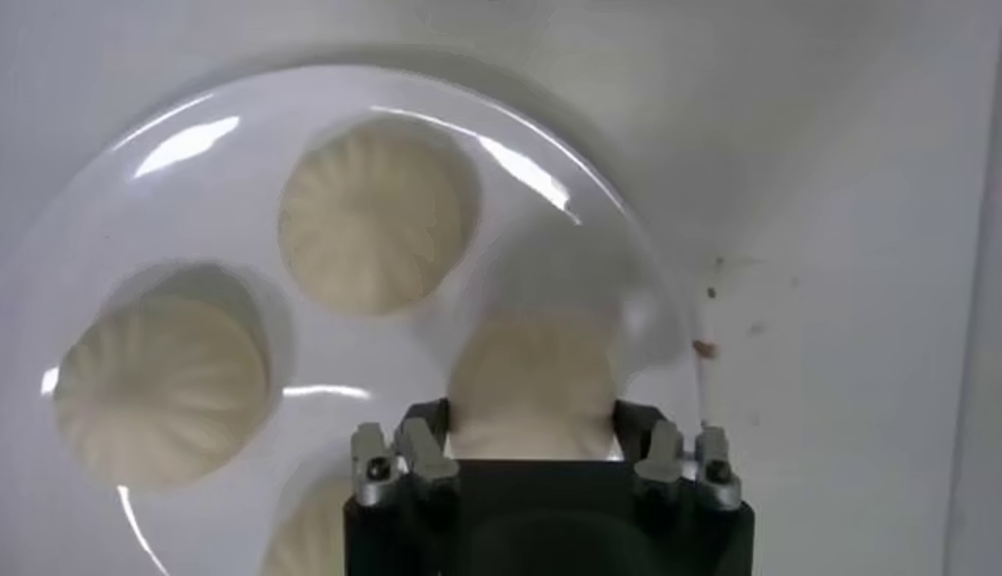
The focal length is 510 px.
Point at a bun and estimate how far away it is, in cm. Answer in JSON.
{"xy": [533, 390], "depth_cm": 22.5}
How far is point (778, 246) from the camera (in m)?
0.27
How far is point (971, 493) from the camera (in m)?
0.27
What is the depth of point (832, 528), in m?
0.27
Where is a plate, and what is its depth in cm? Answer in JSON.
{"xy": [205, 143], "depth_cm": 22.8}
